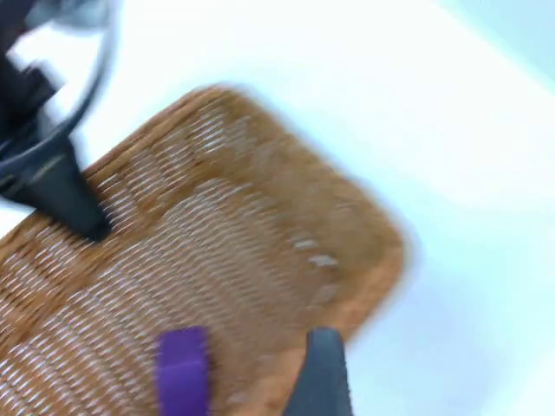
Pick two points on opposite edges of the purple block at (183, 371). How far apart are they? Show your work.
Real size ≈ 3.7 cm
Endpoints: (157, 372), (207, 371)
Apparent size = sqrt((207 - 157)^2 + (372 - 371)^2) = 50 px
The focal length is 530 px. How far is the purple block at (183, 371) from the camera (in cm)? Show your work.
Distance from the camera = focal length * real size / apparent size = 530 * 3.7 / 50 = 39.2 cm
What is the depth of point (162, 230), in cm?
51.0
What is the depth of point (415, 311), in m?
0.47
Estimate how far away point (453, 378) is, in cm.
44.2
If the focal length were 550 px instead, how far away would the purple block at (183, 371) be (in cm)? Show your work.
Distance from the camera = focal length * real size / apparent size = 550 * 3.7 / 50 = 40.7 cm
